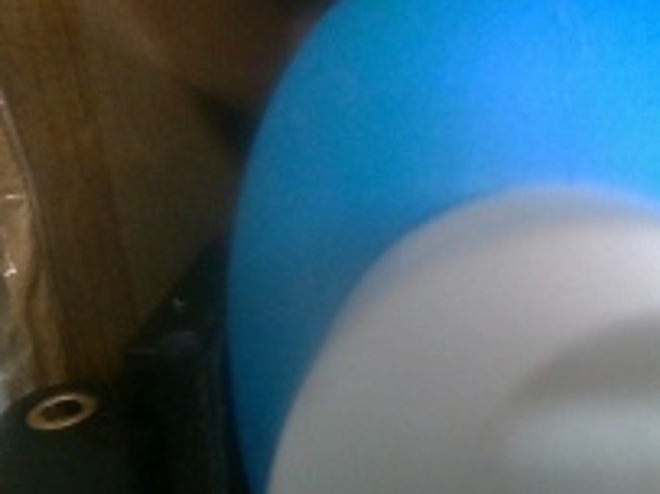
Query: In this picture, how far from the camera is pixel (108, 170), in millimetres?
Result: 87 millimetres
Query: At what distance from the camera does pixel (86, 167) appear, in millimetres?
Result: 82 millimetres
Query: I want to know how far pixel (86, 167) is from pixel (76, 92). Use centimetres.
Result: 0.8 centimetres
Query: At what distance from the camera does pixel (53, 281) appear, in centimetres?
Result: 7.4 centimetres
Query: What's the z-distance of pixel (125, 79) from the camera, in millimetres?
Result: 93 millimetres
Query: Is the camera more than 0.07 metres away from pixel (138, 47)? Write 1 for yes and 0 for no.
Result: 1
